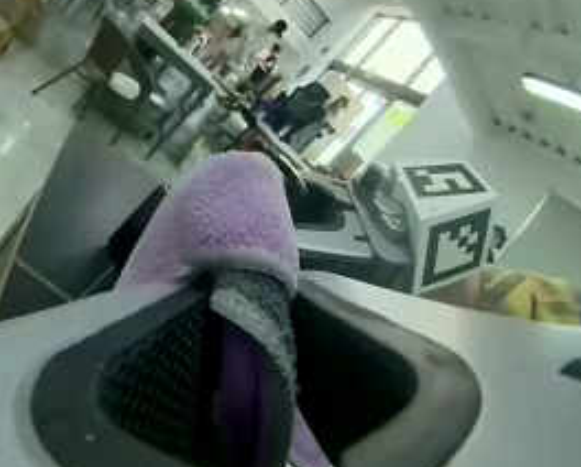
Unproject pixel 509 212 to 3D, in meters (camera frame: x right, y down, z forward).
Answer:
(2.654, -0.100, 3.886)

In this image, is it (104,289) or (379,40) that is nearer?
(104,289)

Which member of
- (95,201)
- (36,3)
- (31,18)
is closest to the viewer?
(95,201)

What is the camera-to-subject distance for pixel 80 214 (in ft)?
0.752

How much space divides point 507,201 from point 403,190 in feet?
14.785

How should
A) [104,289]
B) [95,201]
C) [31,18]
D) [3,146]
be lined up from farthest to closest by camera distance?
1. [31,18]
2. [3,146]
3. [95,201]
4. [104,289]

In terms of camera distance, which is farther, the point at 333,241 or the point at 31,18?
the point at 31,18

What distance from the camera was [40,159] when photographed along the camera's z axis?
1.288m

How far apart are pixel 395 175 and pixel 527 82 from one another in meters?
3.059

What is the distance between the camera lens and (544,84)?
2205 mm

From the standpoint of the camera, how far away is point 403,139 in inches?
198.62

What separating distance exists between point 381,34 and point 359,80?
0.944 metres

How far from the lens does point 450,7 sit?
8.902 ft

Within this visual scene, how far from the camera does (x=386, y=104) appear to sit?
208.77 inches

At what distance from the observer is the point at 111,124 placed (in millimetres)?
2052

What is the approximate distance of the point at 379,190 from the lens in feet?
0.859

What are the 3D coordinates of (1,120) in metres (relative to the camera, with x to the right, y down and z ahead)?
(-1.345, -0.426, 1.152)

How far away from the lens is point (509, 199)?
154.24 inches

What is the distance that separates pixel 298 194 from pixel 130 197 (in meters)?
0.166

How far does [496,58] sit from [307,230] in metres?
3.866

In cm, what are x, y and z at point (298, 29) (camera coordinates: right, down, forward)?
(21.6, -332.2, 484.4)

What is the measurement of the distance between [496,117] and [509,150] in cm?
50.2
